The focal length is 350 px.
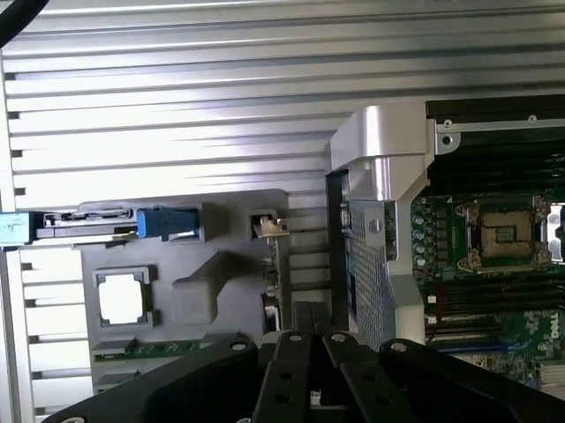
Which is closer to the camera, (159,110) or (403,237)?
(403,237)

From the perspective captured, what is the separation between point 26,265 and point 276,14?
0.380 meters

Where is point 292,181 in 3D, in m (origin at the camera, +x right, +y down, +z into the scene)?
(0.011, -0.036, 0.370)

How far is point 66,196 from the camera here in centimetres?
36.7

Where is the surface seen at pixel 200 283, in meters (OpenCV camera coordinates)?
(-0.054, 0.045, 0.230)

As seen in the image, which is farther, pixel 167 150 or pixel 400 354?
pixel 167 150

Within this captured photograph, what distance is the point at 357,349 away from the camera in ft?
0.341

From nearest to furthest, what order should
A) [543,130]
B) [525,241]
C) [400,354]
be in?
[400,354] < [543,130] < [525,241]

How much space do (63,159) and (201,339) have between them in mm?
242

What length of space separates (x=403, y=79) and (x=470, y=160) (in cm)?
10.9

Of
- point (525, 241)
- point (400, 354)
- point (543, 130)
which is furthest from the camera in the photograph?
point (525, 241)

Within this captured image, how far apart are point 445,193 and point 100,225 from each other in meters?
0.311

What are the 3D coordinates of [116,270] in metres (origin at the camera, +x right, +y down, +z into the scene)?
(-0.170, 0.058, 0.356)

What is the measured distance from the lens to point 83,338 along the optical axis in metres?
0.372

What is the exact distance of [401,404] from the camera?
0.240 feet

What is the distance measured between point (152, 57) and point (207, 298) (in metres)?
0.274

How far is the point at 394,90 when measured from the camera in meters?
0.367

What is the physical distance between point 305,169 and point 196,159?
0.115 metres

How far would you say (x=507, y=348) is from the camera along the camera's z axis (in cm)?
35.3

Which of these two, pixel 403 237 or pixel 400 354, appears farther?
pixel 403 237

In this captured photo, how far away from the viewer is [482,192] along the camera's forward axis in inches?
13.86

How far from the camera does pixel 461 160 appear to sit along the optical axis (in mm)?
349

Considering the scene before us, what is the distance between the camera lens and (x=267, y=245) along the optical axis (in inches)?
14.53
